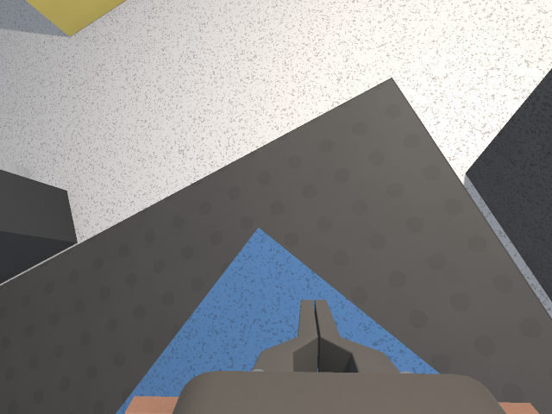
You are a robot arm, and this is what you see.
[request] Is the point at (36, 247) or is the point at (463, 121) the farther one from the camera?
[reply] point at (36, 247)
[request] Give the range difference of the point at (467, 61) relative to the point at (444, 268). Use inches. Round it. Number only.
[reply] 29
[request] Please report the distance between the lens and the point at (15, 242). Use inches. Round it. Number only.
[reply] 43
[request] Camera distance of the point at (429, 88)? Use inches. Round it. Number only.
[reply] 41
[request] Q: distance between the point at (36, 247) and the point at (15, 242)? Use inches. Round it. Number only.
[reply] 4
